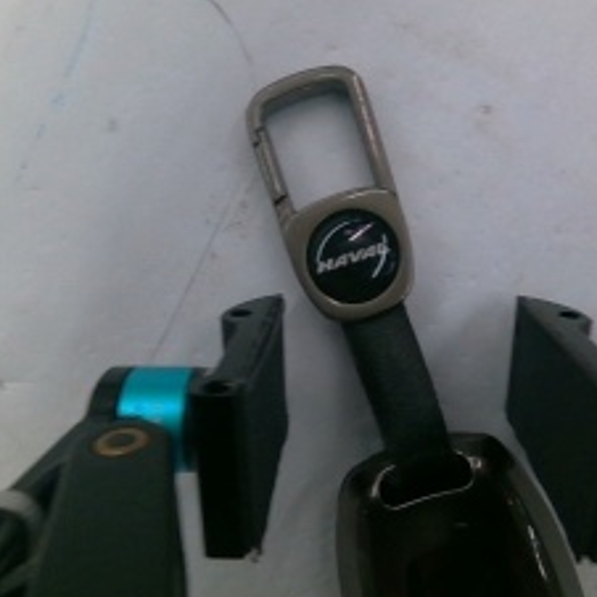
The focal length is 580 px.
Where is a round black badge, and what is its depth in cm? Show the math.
Location: (352, 244)
Edges: (320, 289), (384, 225)
Size in the image = √((384 - 320)² + (289 - 225)²) = 91 px
Actual size ≈ 1.5 cm
Depth = focal length · actual size / size in the image = 580 · 1.5 / 91 = 9.6 cm
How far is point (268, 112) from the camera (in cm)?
10.0
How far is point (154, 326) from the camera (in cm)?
10.6
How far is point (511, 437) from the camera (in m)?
0.11
